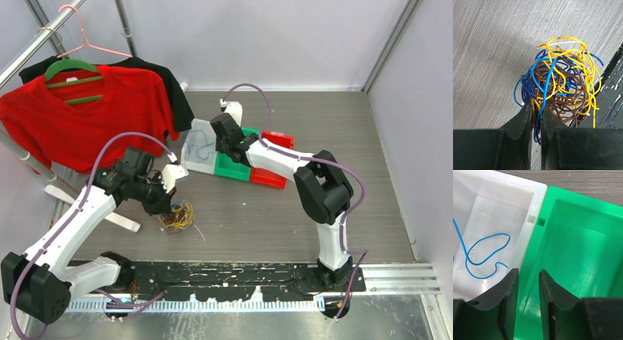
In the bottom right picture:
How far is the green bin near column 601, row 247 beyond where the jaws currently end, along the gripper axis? 5.9 cm or so.
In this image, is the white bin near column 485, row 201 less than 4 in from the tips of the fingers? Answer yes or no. No.
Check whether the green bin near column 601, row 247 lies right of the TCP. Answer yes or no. Yes.
